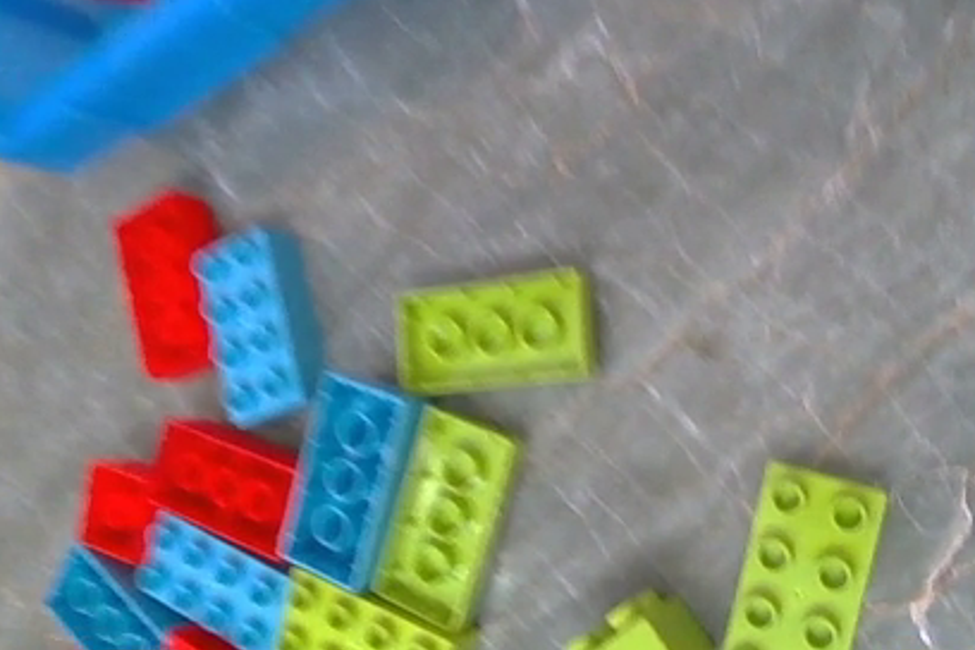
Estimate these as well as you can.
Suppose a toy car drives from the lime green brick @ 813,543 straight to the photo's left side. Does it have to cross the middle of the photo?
yes
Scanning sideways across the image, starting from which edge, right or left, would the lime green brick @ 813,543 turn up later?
left
